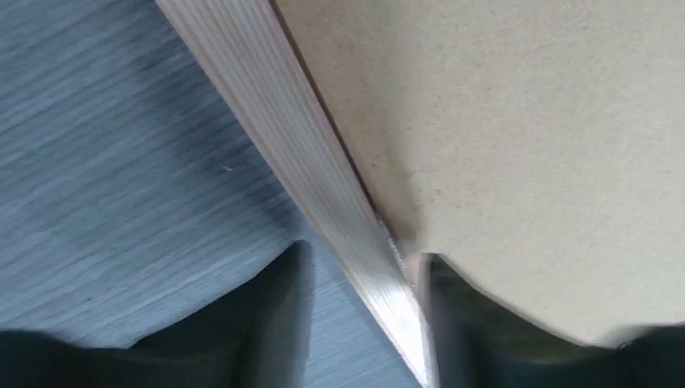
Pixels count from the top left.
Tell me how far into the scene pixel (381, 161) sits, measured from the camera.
about 138mm
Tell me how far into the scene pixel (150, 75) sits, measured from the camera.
about 106mm
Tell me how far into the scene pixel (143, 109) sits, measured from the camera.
about 111mm
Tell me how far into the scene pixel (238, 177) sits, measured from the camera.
about 131mm
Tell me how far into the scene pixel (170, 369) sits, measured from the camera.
about 65mm
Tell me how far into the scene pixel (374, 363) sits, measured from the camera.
about 229mm
